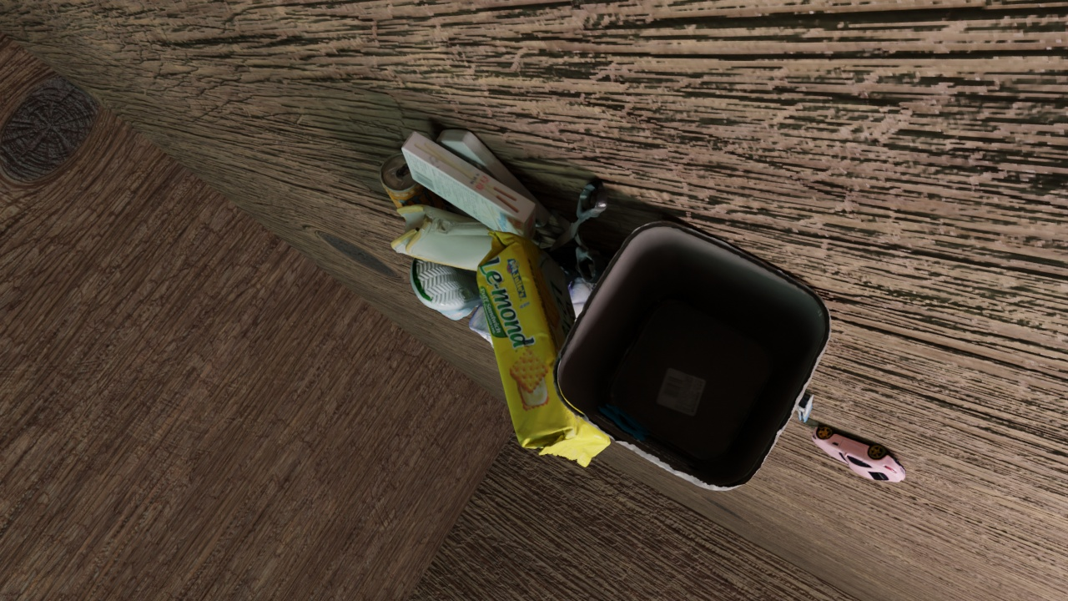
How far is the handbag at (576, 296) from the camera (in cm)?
102.2
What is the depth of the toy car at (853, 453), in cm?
96.8
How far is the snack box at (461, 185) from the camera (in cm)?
83.3
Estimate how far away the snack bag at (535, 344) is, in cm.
81.2
